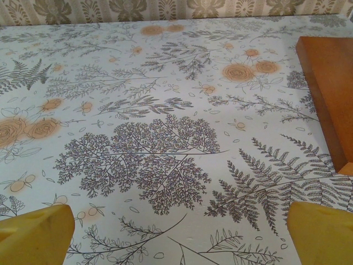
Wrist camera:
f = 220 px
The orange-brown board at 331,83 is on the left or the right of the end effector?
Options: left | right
right

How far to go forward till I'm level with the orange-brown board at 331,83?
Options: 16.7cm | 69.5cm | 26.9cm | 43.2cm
16.7cm

